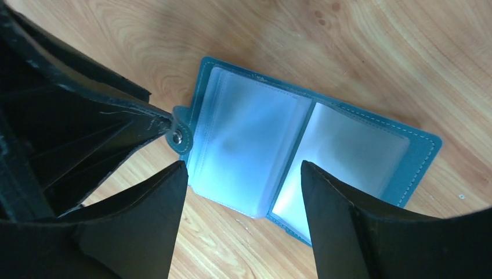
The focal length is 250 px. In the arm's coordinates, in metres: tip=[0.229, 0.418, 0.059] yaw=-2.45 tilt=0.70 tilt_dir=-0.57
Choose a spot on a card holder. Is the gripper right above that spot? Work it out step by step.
Card holder: pixel (267, 125)
Where the gripper would land: (245, 155)
Gap right in the image ≈ 0.016 m
Gap up in the image ≈ 0.022 m
Image right, in the arm's axes = (cos(yaw), sin(yaw)) = (cos(-2.45), sin(-2.45)) = (-0.770, -0.638)
Image up, in the arm's axes = (-sin(yaw), cos(yaw)) = (0.638, -0.770)
Move = gap right · image right + gap up · image up = 0.016 · (-0.770, -0.638) + 0.022 · (0.638, -0.770) = (0.002, -0.027) m
New position = tip + move = (0.229, 0.418) + (0.002, -0.027) = (0.231, 0.391) m
Length of the move = √(0.002² + (-0.027)²) = 0.027 m
Lined up (within 0.02 m)? 0.027 ≥ 0.02, so no
